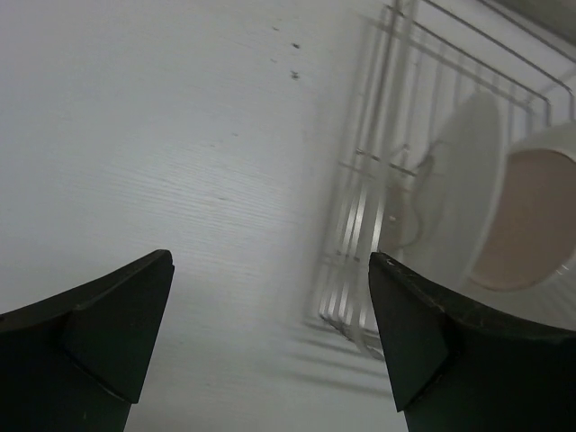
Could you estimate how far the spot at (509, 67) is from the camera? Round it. Roughly 49 centimeters.
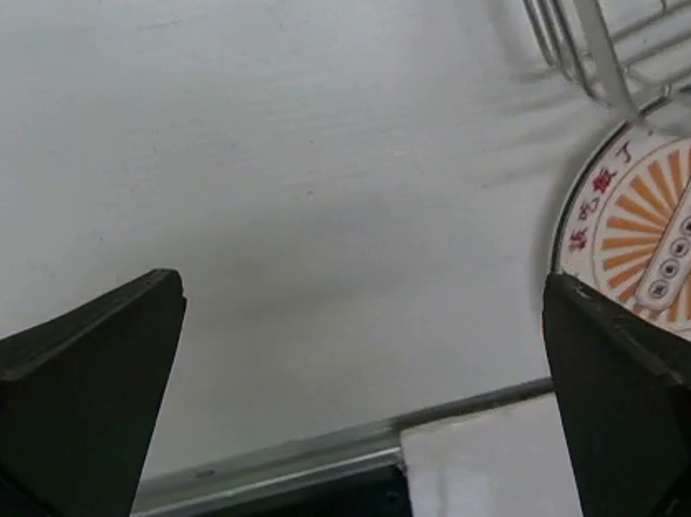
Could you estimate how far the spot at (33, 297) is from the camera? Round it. Roughly 31 centimeters.
